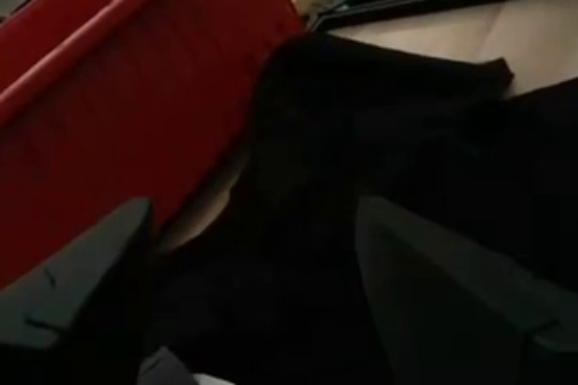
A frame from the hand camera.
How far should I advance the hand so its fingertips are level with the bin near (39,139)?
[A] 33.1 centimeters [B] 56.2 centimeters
[A]

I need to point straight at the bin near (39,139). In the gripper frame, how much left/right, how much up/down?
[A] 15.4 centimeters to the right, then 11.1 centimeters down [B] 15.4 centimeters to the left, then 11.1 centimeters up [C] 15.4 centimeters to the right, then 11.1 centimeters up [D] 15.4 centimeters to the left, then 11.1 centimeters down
[D]

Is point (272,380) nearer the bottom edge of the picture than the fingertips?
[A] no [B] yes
[B]

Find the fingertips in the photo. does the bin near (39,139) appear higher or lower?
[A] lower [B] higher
[B]

